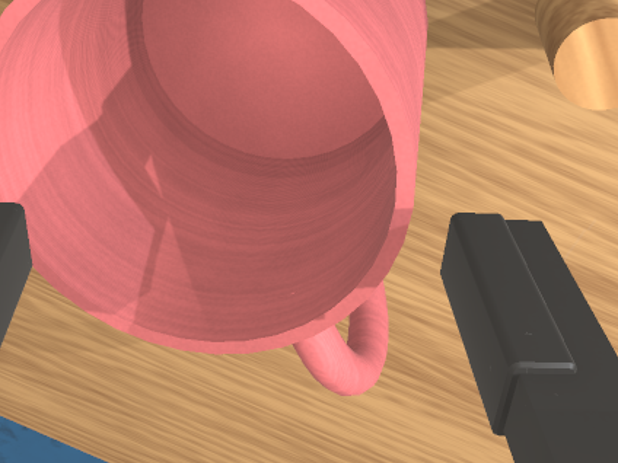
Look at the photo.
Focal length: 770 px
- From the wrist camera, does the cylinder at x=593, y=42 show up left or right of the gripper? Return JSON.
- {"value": "right"}
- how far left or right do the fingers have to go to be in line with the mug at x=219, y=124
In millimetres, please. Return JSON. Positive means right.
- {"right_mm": -8}
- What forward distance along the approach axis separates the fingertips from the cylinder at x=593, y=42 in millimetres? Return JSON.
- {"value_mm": 40}
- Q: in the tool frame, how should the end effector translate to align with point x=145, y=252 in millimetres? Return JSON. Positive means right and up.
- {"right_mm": -22, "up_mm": -28}
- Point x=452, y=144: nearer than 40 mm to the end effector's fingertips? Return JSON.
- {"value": false}
